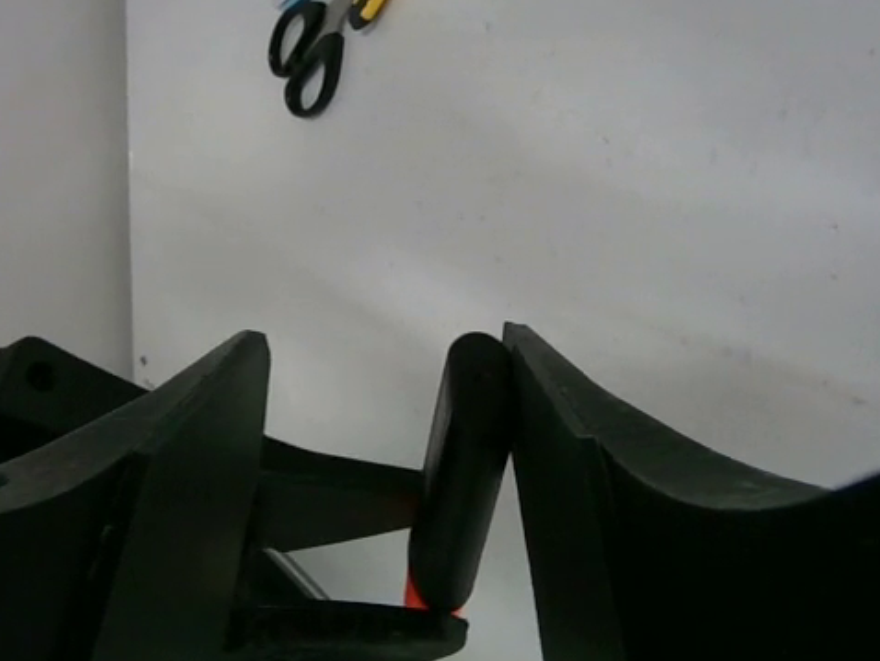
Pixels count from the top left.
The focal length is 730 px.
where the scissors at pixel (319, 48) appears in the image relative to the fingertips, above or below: above
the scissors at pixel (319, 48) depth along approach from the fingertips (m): 0.264
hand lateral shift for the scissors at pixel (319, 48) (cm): 4.4 to the left
